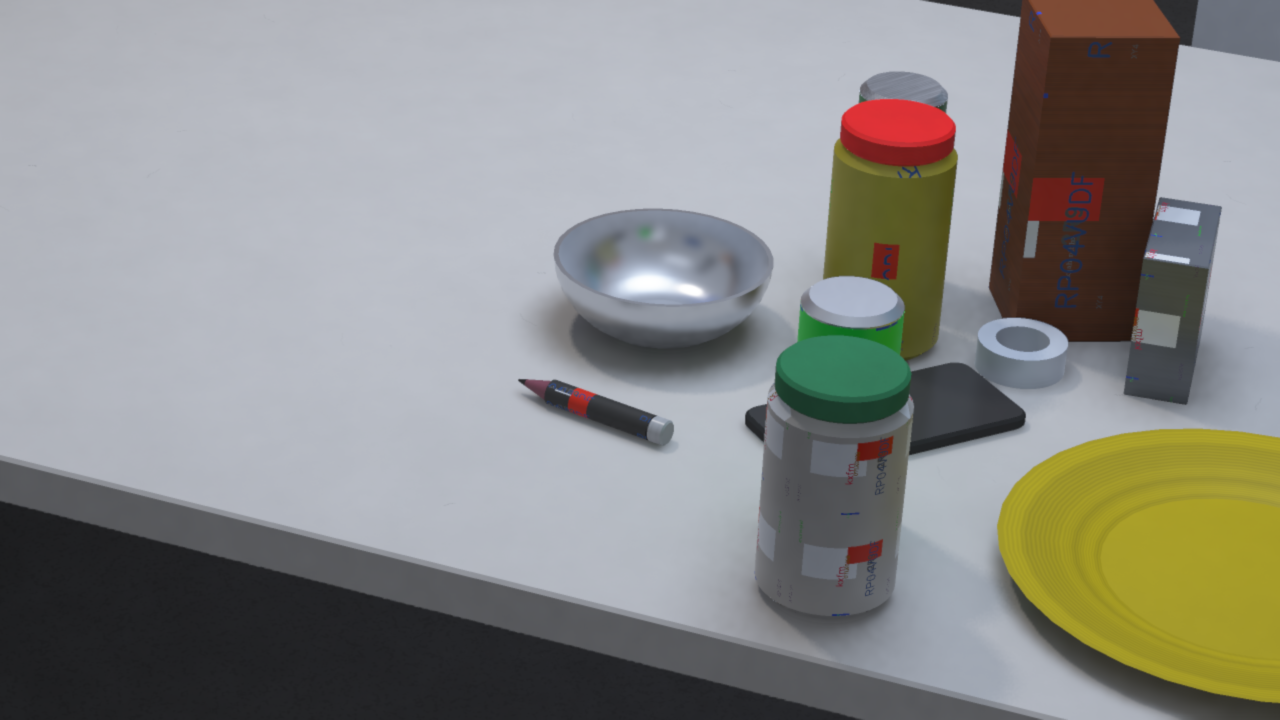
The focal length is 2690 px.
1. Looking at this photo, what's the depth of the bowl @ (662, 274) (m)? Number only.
1.65
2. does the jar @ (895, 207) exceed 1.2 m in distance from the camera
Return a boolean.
true
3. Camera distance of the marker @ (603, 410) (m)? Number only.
1.50
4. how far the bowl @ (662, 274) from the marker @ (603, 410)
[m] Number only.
0.17
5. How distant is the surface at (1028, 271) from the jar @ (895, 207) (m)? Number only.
0.11
